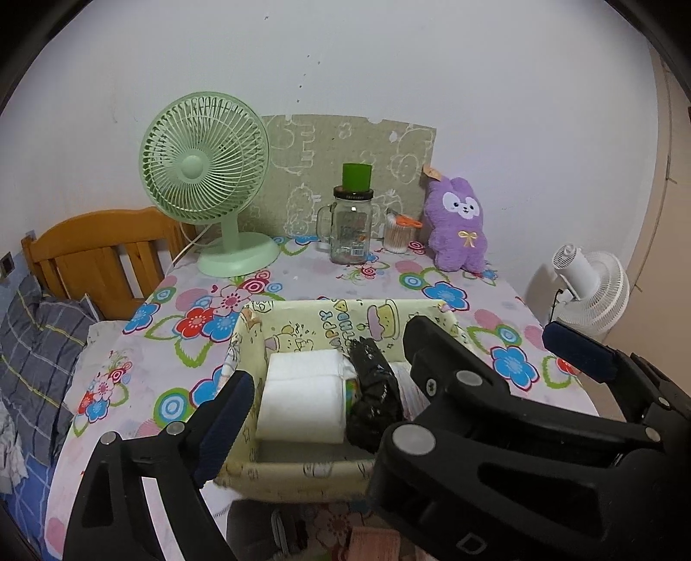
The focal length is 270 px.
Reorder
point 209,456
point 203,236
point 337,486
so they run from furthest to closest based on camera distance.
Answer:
1. point 203,236
2. point 337,486
3. point 209,456

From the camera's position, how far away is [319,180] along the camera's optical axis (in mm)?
541

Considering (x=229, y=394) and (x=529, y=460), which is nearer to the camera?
(x=529, y=460)

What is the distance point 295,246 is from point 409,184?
297 millimetres

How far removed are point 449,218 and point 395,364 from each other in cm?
35.4

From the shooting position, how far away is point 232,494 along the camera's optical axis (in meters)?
0.170

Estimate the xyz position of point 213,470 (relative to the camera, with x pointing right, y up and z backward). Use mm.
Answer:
(-45, -56, -67)

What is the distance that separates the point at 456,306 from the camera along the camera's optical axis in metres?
0.418

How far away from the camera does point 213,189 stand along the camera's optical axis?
1.070ft

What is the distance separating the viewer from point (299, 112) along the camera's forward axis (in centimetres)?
44.6

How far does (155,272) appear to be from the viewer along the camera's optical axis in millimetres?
593

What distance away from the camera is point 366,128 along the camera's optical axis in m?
0.477

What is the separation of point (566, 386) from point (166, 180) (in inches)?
26.19

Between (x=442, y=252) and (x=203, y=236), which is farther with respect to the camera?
(x=203, y=236)

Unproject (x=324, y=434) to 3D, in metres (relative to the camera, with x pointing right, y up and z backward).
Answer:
(-0.018, -0.102, -0.184)

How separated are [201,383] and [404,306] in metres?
0.241

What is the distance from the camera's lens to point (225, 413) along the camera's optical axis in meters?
0.082
